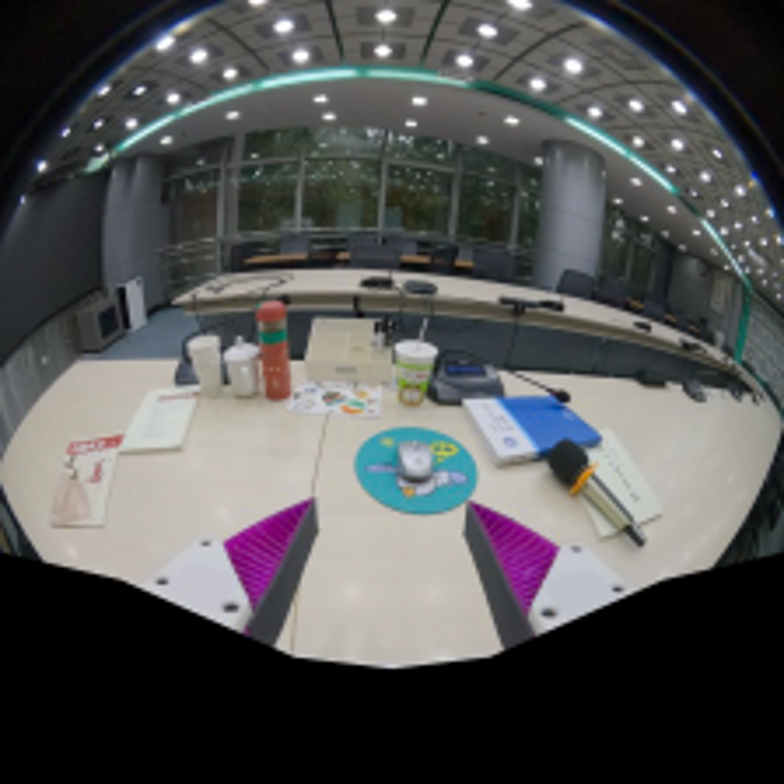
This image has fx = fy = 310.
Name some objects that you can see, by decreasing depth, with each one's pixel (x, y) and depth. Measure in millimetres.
- beige box: [337, 348]; 803 mm
- sticker sheet: [313, 397]; 713 mm
- green and white cup: [414, 358]; 628 mm
- white ceramic mug: [243, 358]; 628 mm
- white ceramic mug: [204, 351]; 615 mm
- blue and white book: [516, 428]; 612 mm
- red thermos bottle: [271, 320]; 598 mm
- white booklet: [162, 418]; 561 mm
- white booklet: [617, 470]; 517 mm
- computer mouse: [414, 460]; 511 mm
- round teal mouse pad: [453, 481]; 507 mm
- black microphone: [568, 460]; 477 mm

